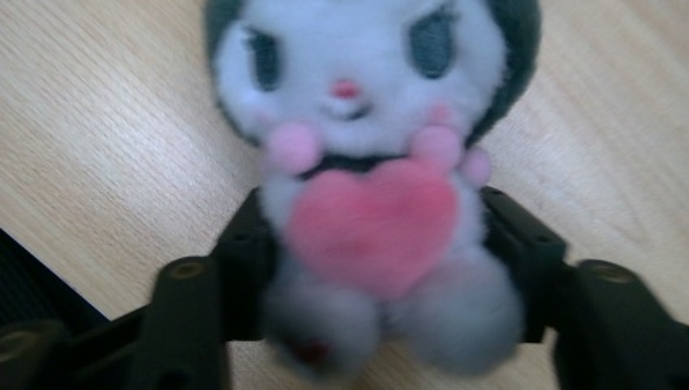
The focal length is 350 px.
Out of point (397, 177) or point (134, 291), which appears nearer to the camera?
point (397, 177)

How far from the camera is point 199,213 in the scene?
0.11 m

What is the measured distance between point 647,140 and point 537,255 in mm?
78

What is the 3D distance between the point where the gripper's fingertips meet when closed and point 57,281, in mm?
104

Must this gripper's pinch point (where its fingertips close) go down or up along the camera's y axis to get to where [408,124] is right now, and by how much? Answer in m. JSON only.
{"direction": "up", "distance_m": 0.020}

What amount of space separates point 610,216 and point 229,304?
11.8cm

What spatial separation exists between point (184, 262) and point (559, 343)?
0.246ft

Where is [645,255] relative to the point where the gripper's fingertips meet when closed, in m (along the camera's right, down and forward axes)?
(0.089, 0.011, 0.001)

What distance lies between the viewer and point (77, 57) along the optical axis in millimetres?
106

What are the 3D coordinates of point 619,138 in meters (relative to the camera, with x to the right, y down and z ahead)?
(0.088, -0.018, 0.112)

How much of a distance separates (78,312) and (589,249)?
0.537ft

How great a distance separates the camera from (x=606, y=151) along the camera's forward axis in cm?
11.2

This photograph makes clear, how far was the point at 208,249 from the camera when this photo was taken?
110 mm

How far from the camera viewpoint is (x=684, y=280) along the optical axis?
0.11 meters

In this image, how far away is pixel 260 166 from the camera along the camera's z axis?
10.9 centimetres

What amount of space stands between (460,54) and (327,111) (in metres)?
0.03

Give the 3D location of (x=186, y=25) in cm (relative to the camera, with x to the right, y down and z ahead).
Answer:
(-4.8, -5.2, 10.7)

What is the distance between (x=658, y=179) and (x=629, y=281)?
7.1 cm

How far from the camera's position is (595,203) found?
0.369 feet

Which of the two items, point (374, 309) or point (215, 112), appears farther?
point (215, 112)

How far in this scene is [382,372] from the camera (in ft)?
0.37

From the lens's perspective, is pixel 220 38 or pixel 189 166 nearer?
pixel 220 38

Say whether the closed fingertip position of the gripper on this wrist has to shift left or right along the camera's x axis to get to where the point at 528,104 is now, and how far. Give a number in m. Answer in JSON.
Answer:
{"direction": "right", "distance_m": 0.049}

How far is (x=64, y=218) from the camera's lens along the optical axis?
0.355 ft

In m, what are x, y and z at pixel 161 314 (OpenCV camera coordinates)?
(-0.029, 0.019, 0.056)
